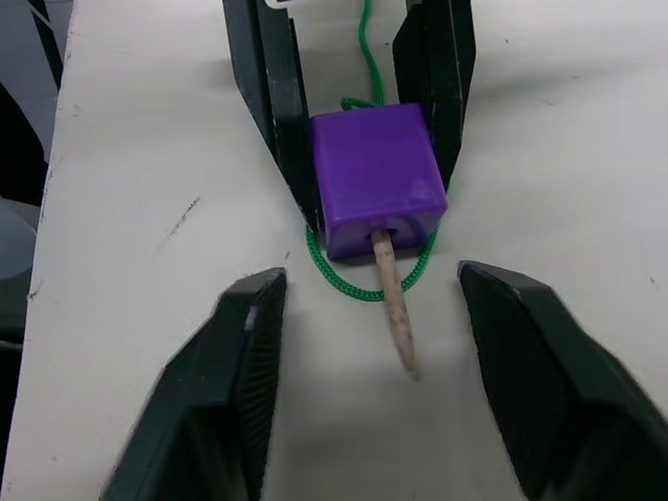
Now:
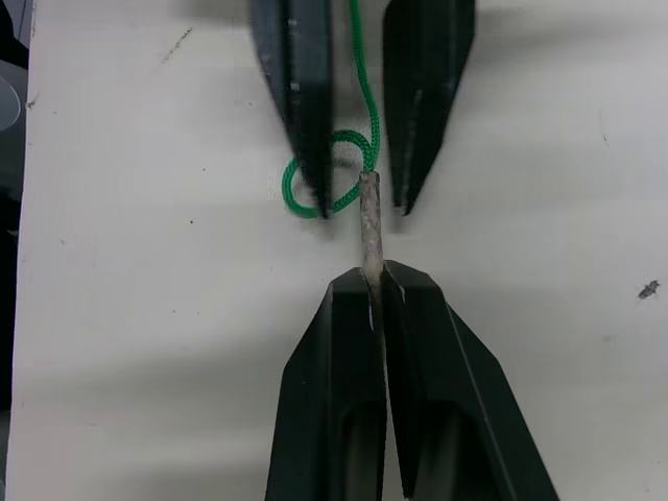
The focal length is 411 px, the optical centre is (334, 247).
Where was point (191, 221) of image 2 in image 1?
hidden
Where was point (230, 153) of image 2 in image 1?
hidden
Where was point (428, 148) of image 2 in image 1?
moved
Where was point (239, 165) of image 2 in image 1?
hidden
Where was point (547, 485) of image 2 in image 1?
on the gripper
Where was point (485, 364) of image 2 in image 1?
on the gripper
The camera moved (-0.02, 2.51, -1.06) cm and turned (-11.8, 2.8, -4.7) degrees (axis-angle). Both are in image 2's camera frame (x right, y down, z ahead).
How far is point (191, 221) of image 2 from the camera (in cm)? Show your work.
Same point in image 1: hidden, so can't triangulate
Depth ≈ 11.2 cm
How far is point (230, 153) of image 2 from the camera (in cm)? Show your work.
Same point in image 1: hidden, so can't triangulate
Depth ≈ 11.5 cm
